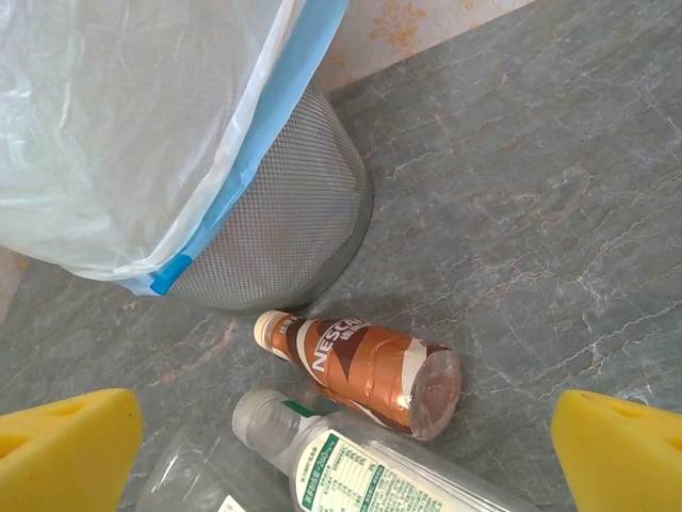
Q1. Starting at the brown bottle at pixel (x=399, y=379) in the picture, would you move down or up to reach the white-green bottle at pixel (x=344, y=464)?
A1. down

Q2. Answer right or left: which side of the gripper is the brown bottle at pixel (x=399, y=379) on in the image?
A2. right

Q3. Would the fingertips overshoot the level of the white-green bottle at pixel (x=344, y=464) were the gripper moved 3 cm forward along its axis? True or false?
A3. false

